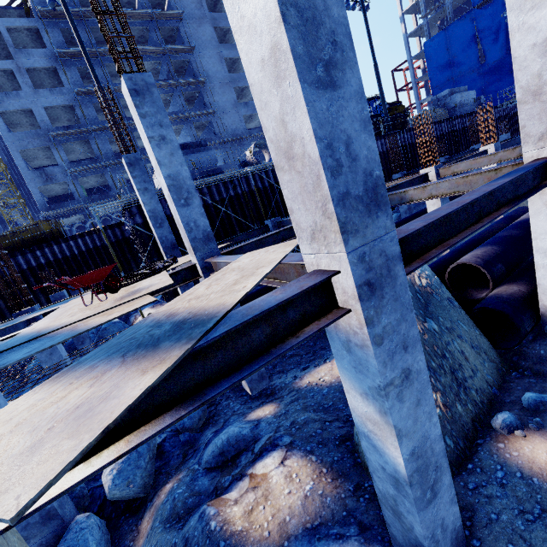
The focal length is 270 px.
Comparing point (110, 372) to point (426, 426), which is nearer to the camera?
point (110, 372)

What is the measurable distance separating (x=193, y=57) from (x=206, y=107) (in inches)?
254

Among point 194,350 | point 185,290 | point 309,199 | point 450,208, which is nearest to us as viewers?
point 194,350

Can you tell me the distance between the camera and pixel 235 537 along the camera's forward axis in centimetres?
406

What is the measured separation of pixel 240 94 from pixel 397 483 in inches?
2101

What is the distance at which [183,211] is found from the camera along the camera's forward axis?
6.31 meters

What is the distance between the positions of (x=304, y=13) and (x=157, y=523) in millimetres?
7647

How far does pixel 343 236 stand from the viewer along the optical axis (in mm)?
2090

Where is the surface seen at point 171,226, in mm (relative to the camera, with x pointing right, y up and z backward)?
(-5639, 2619, -15102)

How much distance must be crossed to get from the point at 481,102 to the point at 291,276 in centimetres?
4072

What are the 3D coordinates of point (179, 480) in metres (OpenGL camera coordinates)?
(-2.00, -4.42, -5.84)

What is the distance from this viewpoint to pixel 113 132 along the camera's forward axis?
32.8 feet

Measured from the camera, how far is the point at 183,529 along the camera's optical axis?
4.56 m

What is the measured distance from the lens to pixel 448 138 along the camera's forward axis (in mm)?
27156

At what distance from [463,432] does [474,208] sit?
3416mm

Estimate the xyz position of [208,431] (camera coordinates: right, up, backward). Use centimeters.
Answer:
(-176, -425, -737)

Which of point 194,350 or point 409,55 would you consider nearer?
point 194,350

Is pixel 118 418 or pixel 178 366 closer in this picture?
pixel 118 418

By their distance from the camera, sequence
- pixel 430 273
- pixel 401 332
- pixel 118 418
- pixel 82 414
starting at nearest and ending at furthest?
1. pixel 118 418
2. pixel 82 414
3. pixel 401 332
4. pixel 430 273

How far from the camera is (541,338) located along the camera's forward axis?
5.48 meters

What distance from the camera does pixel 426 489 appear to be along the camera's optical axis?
2781 mm

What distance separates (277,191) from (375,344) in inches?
675

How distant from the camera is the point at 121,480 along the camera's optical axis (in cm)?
609
